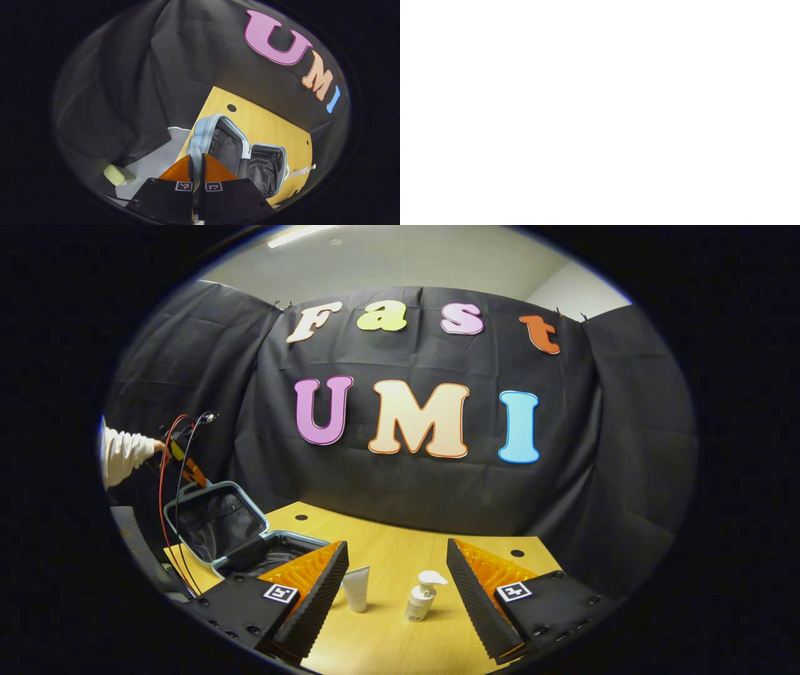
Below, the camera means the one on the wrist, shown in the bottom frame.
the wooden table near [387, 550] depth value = 60.1 centimetres.
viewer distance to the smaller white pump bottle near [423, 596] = 26.2 centimetres.
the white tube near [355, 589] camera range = 28.1 centimetres.
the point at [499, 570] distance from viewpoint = 8.7 centimetres.
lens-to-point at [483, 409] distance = 71.3 centimetres.
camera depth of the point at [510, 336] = 67.5 centimetres.
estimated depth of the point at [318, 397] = 78.6 centimetres.
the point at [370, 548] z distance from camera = 59.8 centimetres.
